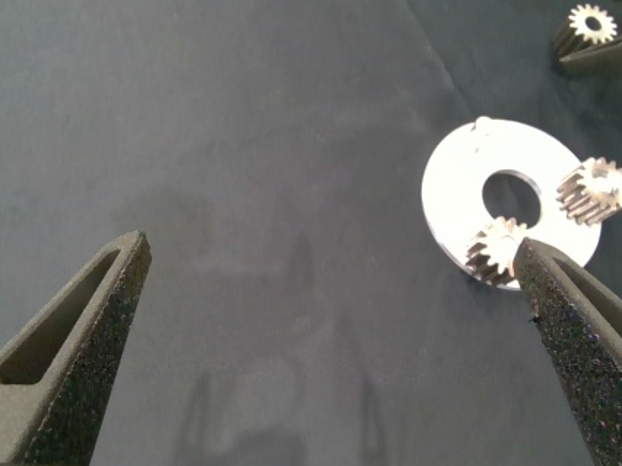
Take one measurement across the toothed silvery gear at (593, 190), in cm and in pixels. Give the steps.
Actual size ≈ 2.6 cm
Edge pixels: (576, 170), (612, 214)
Size in the image = √((612 − 576)² + (214 − 170)²) = 57 px
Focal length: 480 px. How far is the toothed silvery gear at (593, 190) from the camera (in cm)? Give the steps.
Distance = focal length × actual size ÷ size in the image = 480 × 2.6 ÷ 57 = 21.9 cm
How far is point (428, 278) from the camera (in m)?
0.332
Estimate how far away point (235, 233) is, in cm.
32.8
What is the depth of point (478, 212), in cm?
34.7
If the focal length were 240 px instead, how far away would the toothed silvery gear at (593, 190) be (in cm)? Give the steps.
Distance = focal length × actual size ÷ size in the image = 240 × 2.6 ÷ 57 = 10.9 cm
